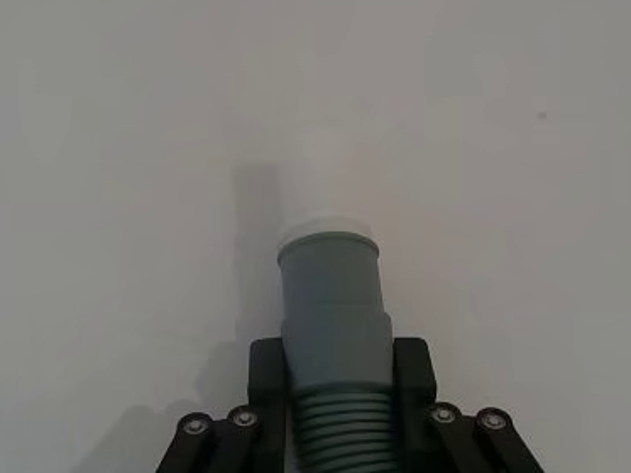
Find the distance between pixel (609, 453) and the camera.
roughly 162 millimeters

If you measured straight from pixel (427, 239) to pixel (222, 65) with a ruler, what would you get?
roughly 87 millimeters

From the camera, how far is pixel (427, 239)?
roughly 185 millimeters

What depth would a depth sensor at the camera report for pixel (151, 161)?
roughly 201 millimeters

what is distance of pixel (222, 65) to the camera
roughly 215 millimeters

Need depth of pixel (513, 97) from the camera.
roughly 211 millimeters

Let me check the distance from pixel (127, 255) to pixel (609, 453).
roughly 137 millimeters

